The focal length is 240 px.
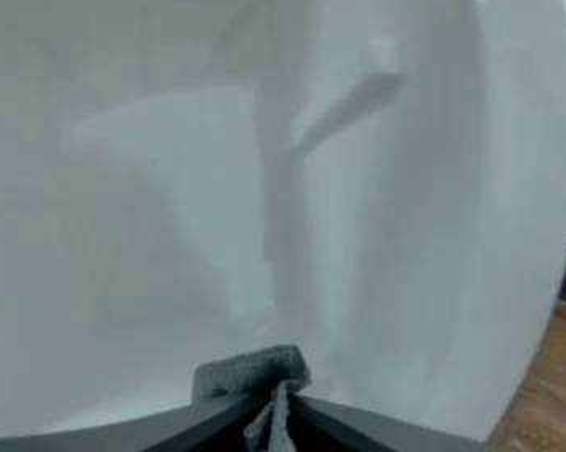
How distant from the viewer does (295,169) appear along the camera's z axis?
189 mm

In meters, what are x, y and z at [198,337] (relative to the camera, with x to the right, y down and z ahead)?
(-0.077, 0.099, 0.199)

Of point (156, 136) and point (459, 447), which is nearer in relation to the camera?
point (459, 447)

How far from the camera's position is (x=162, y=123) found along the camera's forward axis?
172mm

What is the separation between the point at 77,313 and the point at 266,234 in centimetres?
19.3

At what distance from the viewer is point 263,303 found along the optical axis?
0.205 metres

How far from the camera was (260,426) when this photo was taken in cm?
7.5

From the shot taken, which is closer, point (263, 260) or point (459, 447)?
point (459, 447)

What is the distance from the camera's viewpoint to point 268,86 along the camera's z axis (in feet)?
0.569

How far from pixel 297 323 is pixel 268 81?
0.655 feet

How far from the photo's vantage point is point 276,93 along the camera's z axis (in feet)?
0.572

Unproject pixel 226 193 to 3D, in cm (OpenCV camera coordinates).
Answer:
(-4.3, -2.5, 18.7)

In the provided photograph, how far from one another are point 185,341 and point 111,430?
0.516 ft

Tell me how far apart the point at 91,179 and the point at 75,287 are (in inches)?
3.86

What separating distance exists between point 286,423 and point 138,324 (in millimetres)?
174

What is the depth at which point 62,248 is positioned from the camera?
170 millimetres

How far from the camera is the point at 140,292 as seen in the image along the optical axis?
0.613 ft

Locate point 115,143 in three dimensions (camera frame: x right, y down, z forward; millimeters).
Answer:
(-128, -68, 168)

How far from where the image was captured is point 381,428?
6.1 cm

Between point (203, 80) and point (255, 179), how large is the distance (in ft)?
0.277
